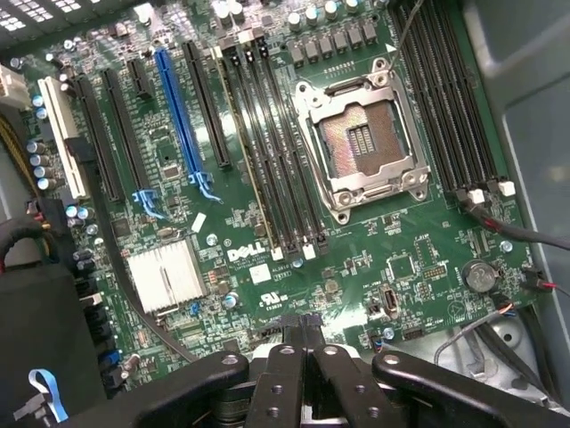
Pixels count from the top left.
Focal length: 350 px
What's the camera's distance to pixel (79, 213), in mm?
Around 248 mm
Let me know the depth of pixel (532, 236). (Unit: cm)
Around 18.8 cm
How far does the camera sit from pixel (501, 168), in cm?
Around 24.2 cm
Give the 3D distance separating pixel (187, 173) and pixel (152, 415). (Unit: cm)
Around 19.5 cm
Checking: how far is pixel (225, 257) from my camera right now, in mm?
Around 252 mm
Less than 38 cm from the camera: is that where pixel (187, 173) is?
Yes
